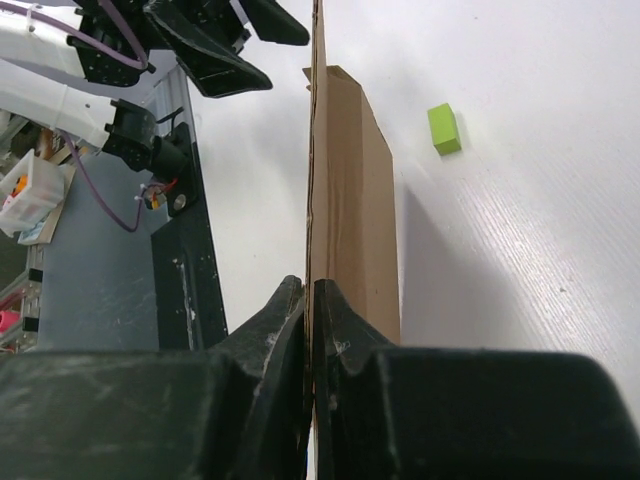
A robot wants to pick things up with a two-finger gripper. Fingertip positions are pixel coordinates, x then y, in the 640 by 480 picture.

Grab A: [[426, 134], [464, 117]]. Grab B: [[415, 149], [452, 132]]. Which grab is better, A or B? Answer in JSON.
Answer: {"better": "A", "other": "finger_hits_object"}

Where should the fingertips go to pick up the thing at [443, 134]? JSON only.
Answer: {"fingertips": [[426, 139], [467, 124]]}

